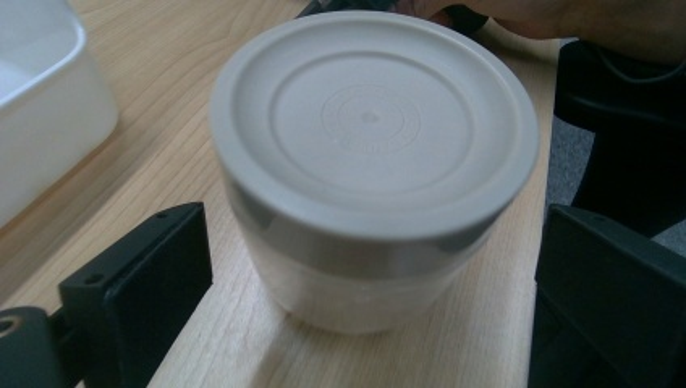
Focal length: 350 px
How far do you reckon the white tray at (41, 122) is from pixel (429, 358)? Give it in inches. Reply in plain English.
The direct distance between the white tray at (41, 122) and pixel (429, 358) works out to 7 inches.
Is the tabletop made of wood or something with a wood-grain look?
Yes, the tabletop has a wood-grain look.
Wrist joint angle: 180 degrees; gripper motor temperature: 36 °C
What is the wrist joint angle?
180 degrees
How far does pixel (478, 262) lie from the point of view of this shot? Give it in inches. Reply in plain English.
Pixel (478, 262) sits 6 inches from the camera.
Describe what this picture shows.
A round, clear-looking container with a pale grey lid stands on a wooden table between two dark gripper fingers, with part of a white bin to the left and a person's arm in the background.
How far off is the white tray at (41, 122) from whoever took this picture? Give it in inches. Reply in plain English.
From the lens, the white tray at (41, 122) is about 6 inches away.
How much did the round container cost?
Can't tell from the photo.
